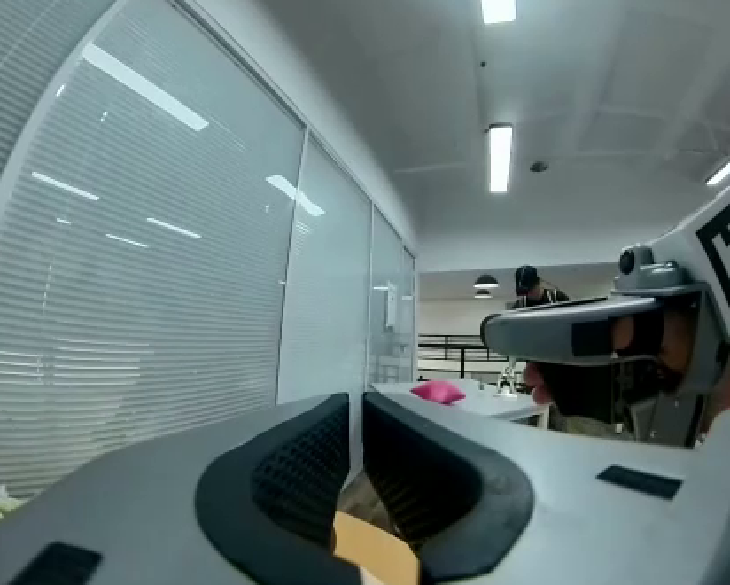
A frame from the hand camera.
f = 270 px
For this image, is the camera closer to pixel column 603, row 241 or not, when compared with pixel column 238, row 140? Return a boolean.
false
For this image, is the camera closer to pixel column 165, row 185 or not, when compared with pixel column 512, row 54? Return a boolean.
true
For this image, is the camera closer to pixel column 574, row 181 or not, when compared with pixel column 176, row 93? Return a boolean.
false
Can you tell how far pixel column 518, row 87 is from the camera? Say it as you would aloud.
two hundred twenty-two centimetres
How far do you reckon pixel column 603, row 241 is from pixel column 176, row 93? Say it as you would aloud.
five hundred sixty-three centimetres
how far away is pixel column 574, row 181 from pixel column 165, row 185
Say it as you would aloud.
five hundred nineteen centimetres
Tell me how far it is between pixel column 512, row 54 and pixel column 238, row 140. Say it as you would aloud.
two hundred seventy-five centimetres
